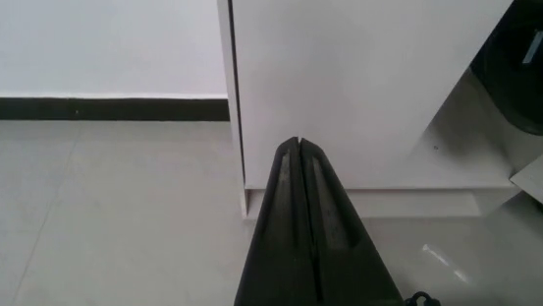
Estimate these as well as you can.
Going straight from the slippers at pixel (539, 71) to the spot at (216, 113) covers 49.4 cm.
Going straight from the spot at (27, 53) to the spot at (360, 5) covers 55.3 cm.
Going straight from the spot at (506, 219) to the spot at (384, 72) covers 47.2 cm.
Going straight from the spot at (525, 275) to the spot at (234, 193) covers 51.3 cm.
